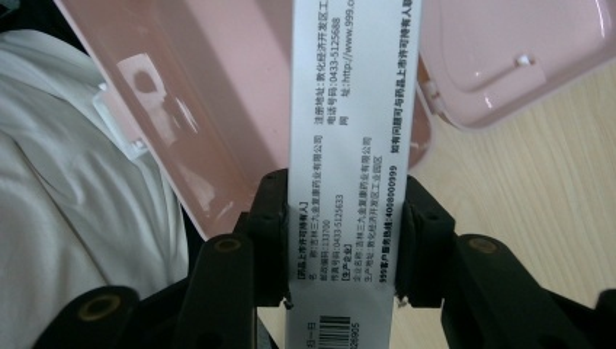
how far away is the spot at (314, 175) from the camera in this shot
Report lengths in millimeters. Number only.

81

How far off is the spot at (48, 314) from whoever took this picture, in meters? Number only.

0.256

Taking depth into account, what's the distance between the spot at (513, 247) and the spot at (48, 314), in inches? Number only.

17.8

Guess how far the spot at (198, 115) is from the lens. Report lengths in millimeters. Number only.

300

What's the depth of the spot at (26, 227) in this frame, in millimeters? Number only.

256

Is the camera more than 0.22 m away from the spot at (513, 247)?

yes

